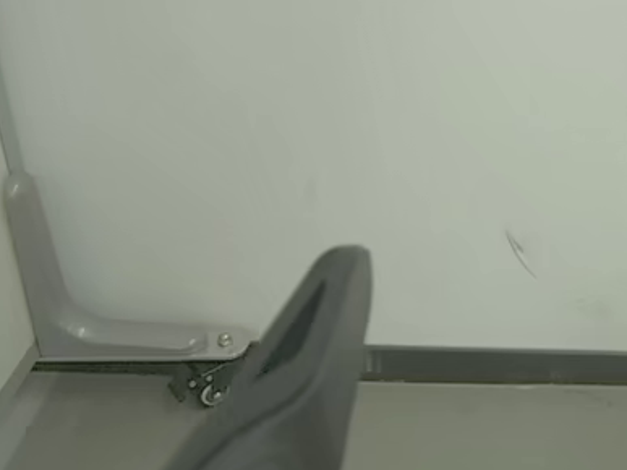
Relative to the camera, the surface at column 282, row 211 sits at a depth of 85.9 cm.
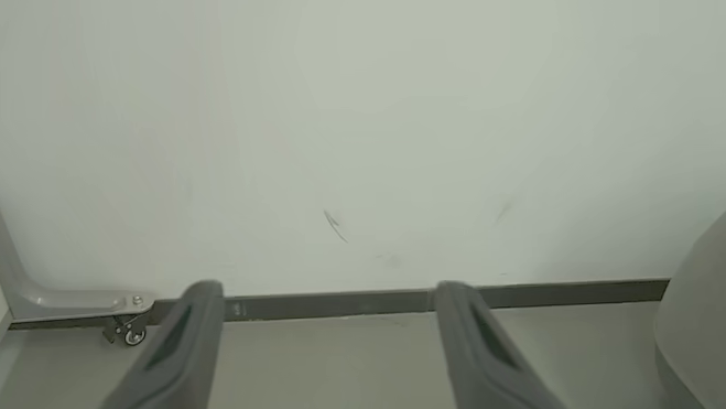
Relative to the camera, the surface at column 251, row 212 sits at a depth of 81.0 cm.
